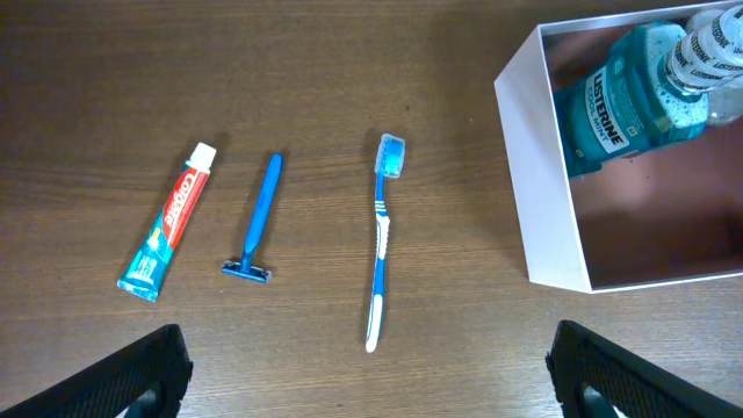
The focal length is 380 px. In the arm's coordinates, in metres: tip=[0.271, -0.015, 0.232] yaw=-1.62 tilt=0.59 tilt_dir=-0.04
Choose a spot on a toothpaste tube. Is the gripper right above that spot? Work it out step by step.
Toothpaste tube: pixel (141, 280)
Spot straight below the gripper: (371, 284)
Offset right in the picture ≈ -0.197 m
Offset up in the picture ≈ 0.001 m
Picture right, in the arm's axes = (cos(yaw), sin(yaw)) = (cos(-1.62), sin(-1.62)) = (-0.049, -0.999)
Picture up, in the arm's axes = (-sin(yaw), cos(yaw)) = (0.999, -0.049)
Move = offset right × picture right + offset up × picture up = -0.197 × (-0.049, -0.999) + 0.001 × (0.999, -0.049) = (0.011, 0.197) m
Goal = tip + move = (0.271, -0.015) + (0.011, 0.197) = (0.282, 0.182) m
Distance to move = √(0.011² + 0.197²) = 0.197 m
Lined up (within 0.02 m)? 0.197 ≥ 0.02, so no
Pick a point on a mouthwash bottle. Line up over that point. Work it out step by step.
Mouthwash bottle: pixel (633, 110)
Spot straight below the gripper: (371, 284)
Offset right in the picture ≈ 0.159 m
Offset up in the picture ≈ 0.113 m
Picture right, in the arm's axes = (cos(yaw), sin(yaw)) = (cos(-1.62), sin(-1.62)) = (-0.049, -0.999)
Picture up, in the arm's axes = (-sin(yaw), cos(yaw)) = (0.999, -0.049)
Move = offset right × picture right + offset up × picture up = 0.159 × (-0.049, -0.999) + 0.113 × (0.999, -0.049) = (0.105, -0.164) m
Goal = tip + move = (0.271, -0.015) + (0.105, -0.164) = (0.376, -0.179) m
Distance to move = √(0.105² + (-0.164)²) = 0.195 m
Lined up already (within 0.02 m)? 0.195 ≥ 0.02, so no
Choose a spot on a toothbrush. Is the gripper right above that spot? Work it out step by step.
Toothbrush: pixel (390, 155)
Spot straight below the gripper: (371, 284)
Offset right in the picture ≈ 0.015 m
Offset up in the picture ≈ 0.113 m
Picture right, in the arm's axes = (cos(yaw), sin(yaw)) = (cos(-1.62), sin(-1.62)) = (-0.049, -0.999)
Picture up, in the arm's axes = (-sin(yaw), cos(yaw)) = (0.999, -0.049)
Move = offset right × picture right + offset up × picture up = 0.015 × (-0.049, -0.999) + 0.113 × (0.999, -0.049) = (0.112, -0.021) m
Goal = tip + move = (0.271, -0.015) + (0.112, -0.021) = (0.383, -0.036) m
Distance to move = √(0.112² + (-0.021)²) = 0.114 m
Lined up (within 0.02 m)? 0.114 ≥ 0.02, so no
